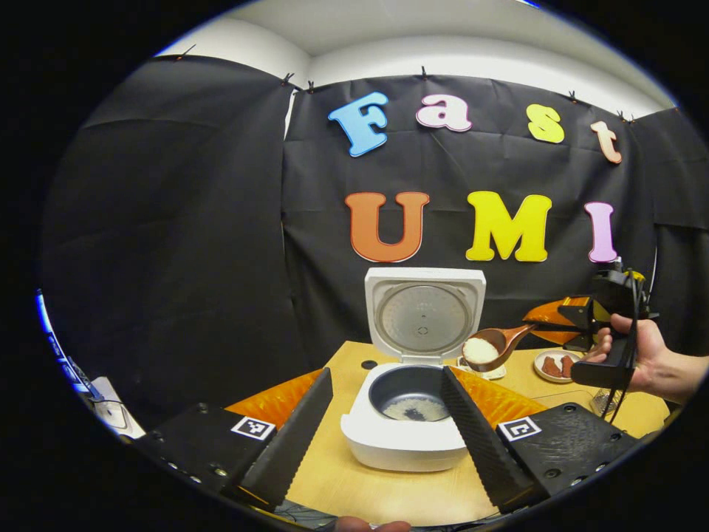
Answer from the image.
is the camera less than 15 cm away from the point at (364, 433)
No
What's the distance between the point at (326, 204) and the point at (341, 294), in cm? Roughly is fine. Reply in plain English.
The vector from the point at (326, 204) to the point at (341, 294) has a length of 39 cm.
Guess how far the point at (292, 423) is from the lens. (Unit: cm) Roughly is fine. Reply in plain English.
The depth at the point at (292, 423) is 8 cm.
So how far away from us is the point at (326, 204) in this picture, in cm? Roughly is fine. Reply in plain English.
The depth at the point at (326, 204) is 86 cm.
what is the distance from camera to the point at (341, 294) minus the distance to the point at (373, 320)
(Unit: cm) Roughly is fine. Reply in plain English.
Along the viewing axis, the point at (341, 294) lies beyond the point at (373, 320) by 44 cm.
At what distance from the camera does the point at (474, 159) appear, in cm? Roughly is fine. Reply in plain English.
In this image, the depth of the point at (474, 159) is roughly 69 cm.
Kindly provide the distance between the point at (474, 159) and the point at (502, 185). (Unit: cm) Roughly is fine. Reply in plain English.
The distance separating the point at (474, 159) and the point at (502, 185) is roughly 15 cm.
